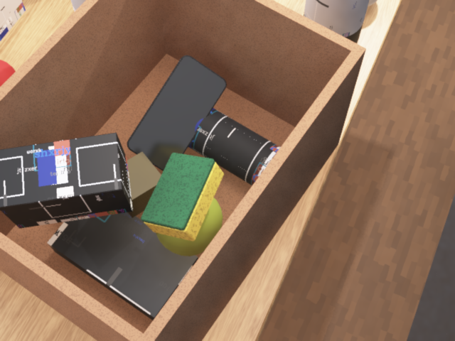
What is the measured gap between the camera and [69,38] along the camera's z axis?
0.780 meters

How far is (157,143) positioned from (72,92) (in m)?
0.125

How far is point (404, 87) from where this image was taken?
1.856m

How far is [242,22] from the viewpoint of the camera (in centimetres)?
83.9

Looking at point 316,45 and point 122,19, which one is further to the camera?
point 122,19

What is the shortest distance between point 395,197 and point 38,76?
1.150m

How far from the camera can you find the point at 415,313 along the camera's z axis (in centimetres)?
157.9

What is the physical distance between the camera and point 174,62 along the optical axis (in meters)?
1.013

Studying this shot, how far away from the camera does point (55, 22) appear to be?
3.449 feet

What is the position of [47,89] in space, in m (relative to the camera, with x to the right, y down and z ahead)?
(-0.209, -0.094, 0.796)

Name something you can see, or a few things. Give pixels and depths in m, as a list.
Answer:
- box (65,180): 0.717 m

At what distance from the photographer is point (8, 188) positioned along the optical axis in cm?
71.5

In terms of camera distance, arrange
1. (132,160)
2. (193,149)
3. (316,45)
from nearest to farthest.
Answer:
1. (316,45)
2. (132,160)
3. (193,149)

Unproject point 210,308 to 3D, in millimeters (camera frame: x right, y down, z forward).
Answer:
(-19, 155, 772)

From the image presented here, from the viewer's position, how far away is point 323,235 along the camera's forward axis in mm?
1667

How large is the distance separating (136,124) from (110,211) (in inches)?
8.84

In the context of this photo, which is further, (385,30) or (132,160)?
(385,30)

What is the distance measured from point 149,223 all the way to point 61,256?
187 mm
